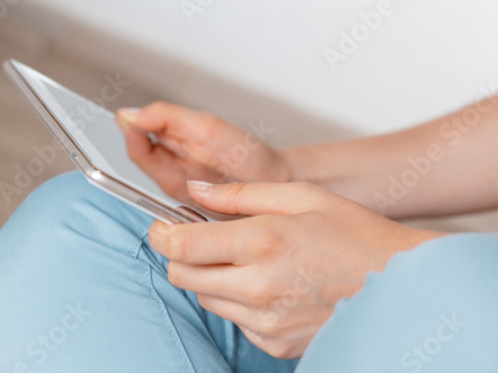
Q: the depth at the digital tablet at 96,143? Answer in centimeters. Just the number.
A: 66.8
